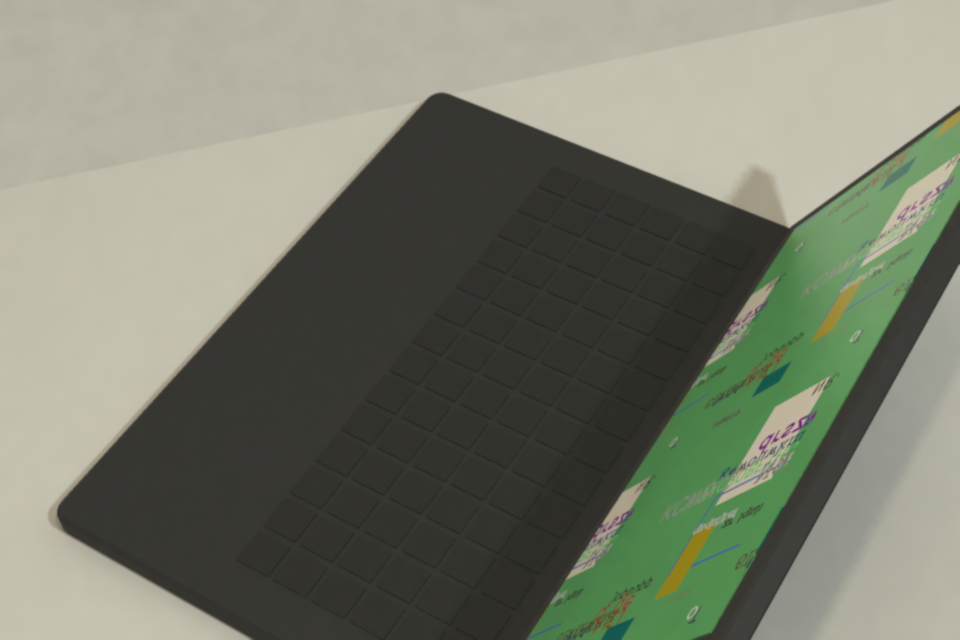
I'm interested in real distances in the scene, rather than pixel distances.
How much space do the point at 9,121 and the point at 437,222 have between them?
1347 mm

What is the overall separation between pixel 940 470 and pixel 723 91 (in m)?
0.254

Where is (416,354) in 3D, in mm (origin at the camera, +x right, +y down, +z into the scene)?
(-29, 16, 719)

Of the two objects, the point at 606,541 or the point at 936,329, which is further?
the point at 936,329

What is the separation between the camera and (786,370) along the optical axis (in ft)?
1.918

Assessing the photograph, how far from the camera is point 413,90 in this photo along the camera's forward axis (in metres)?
1.989

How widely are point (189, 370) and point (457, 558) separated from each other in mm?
159

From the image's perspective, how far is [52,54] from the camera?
205.7 cm

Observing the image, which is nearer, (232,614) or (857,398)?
(857,398)

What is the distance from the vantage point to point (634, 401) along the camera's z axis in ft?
2.290

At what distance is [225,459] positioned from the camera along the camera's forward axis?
687mm

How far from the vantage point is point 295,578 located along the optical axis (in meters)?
0.647

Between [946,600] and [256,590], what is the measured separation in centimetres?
28.1

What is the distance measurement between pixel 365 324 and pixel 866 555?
0.245 meters

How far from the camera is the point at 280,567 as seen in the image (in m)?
0.651

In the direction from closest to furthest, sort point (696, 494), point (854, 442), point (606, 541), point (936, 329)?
point (854, 442) → point (696, 494) → point (606, 541) → point (936, 329)

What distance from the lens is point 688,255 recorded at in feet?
2.466

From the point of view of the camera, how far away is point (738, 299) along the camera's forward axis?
28.92 inches

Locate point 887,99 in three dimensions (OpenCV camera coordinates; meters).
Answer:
(0.215, -0.116, 0.834)

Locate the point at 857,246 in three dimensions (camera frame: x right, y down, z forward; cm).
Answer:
(15.0, -2.9, 62.9)

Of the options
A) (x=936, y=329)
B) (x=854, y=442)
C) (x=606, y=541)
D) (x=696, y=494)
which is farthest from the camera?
(x=936, y=329)
